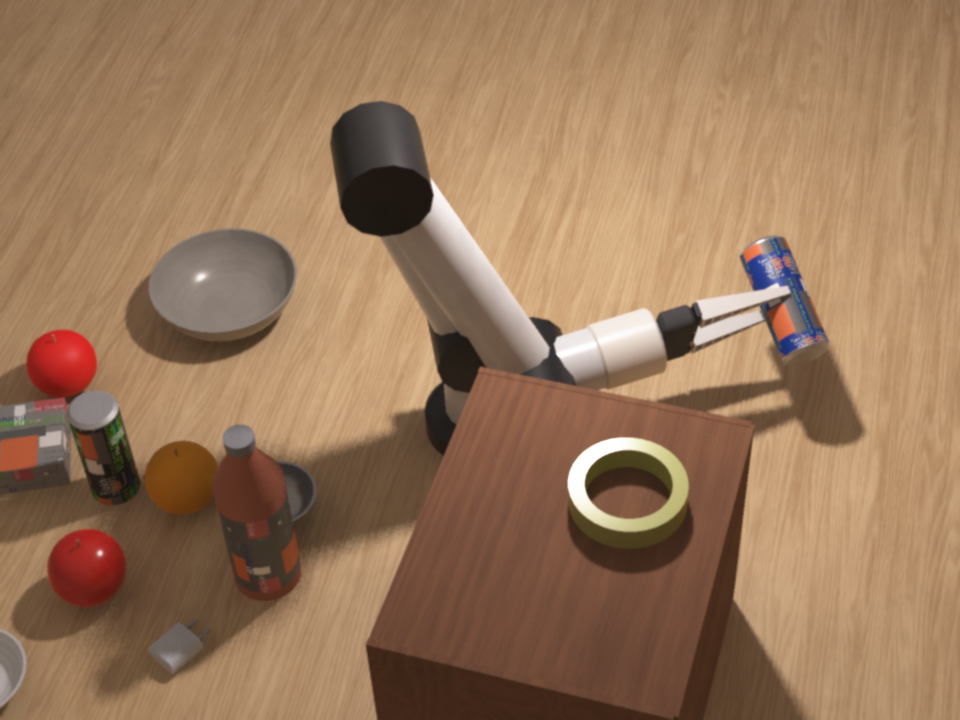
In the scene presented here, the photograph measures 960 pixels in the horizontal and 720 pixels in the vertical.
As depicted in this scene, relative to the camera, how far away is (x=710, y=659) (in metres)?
1.579

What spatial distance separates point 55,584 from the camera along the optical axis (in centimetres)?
172.5

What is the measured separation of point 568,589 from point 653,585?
0.232ft

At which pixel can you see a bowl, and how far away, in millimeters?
(223, 284), 2070 millimeters

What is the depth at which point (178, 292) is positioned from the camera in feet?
6.717

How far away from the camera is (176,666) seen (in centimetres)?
169.5

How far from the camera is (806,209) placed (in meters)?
2.128

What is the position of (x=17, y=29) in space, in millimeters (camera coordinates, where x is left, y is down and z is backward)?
(657, -469, -2445)

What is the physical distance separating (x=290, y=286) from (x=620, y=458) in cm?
64.4

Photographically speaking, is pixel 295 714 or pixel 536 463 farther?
pixel 295 714

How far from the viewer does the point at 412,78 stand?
2.335 m

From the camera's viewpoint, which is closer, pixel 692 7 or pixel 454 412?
pixel 454 412

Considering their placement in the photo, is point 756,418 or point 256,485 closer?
point 256,485

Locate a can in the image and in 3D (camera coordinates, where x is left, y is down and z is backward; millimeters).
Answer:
[104,447], at (388, 90, -1778)

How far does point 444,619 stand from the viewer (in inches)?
55.66

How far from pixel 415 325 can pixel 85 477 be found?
1.367ft

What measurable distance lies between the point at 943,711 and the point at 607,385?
464 mm

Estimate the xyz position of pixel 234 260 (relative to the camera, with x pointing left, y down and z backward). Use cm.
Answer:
(29.6, -12.0, -207.7)

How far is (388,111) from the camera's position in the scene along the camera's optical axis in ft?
5.281
